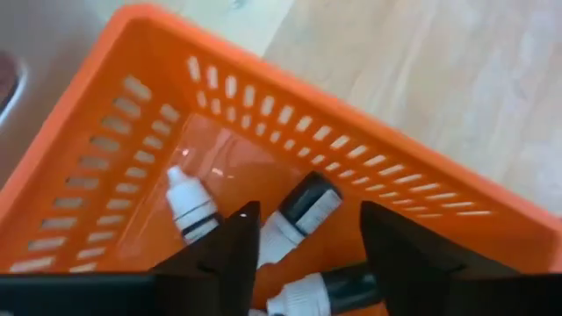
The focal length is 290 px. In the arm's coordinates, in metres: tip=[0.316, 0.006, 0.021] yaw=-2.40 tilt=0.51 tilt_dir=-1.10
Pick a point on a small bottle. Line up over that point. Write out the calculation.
Small bottle: at (313, 200)
Going straight down, the gripper lands at: (304, 209)
Gap right in the picture ≈ 0.003 m
Gap up in the picture ≈ 0.004 m
Picture right, in the arm's axes = (cos(yaw), sin(yaw)) = (cos(-2.40), sin(-2.40)) = (-0.737, -0.675)
Picture up, in the arm's axes = (-sin(yaw), cos(yaw)) = (0.675, -0.737)
Move = gap right * picture right + gap up * picture up = 0.003 * (-0.737, -0.675) + 0.004 * (0.675, -0.737) = (0.000, -0.005) m
Goal = tip + move = (0.316, 0.006) + (0.000, -0.005) = (0.316, 0.001) m
Distance to move = sqrt(0.000^2 + (-0.005)^2) = 0.005 m
Already lined up (within 0.02 m)? 0.005 < 0.02, so yes
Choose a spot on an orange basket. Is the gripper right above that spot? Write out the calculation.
Orange basket: at (174, 100)
Going straight down, the gripper lands at: (304, 209)
Gap right in the picture ≈ -0.054 m
Gap up in the picture ≈ 0.044 m
Picture right, in the arm's axes = (cos(yaw), sin(yaw)) = (cos(-2.40), sin(-2.40)) = (-0.737, -0.675)
Picture up, in the arm's axes = (-sin(yaw), cos(yaw)) = (0.675, -0.737)
Move = gap right * picture right + gap up * picture up = -0.054 * (-0.737, -0.675) + 0.044 * (0.675, -0.737) = (0.069, 0.004) m
Goal = tip + move = (0.316, 0.006) + (0.069, 0.004) = (0.385, 0.010) m
Distance to move = sqrt(0.069^2 + 0.004^2) = 0.069 m
Lined up (within 0.02 m)? 0.069 >= 0.02, so no
